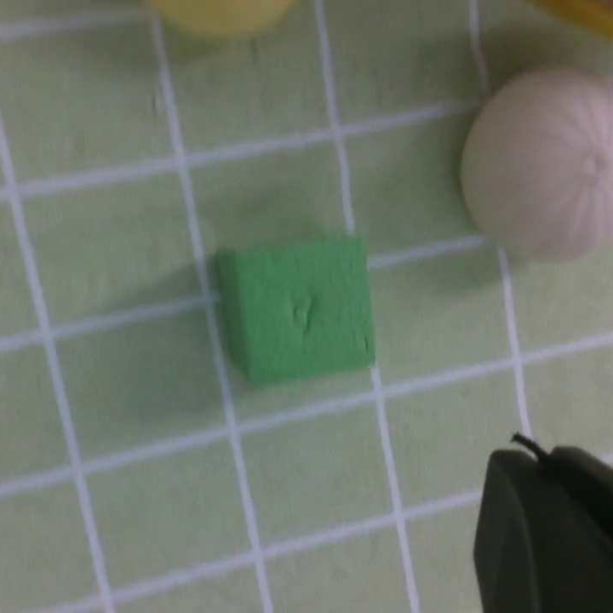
Prompt: Judging by the image, how wide do you think the green cube is? Tell me briefly.
Response: 41 millimetres or so.

Prompt: I want to know how far the green cube is from the camera. Tell me briefly.
Response: 201 millimetres.

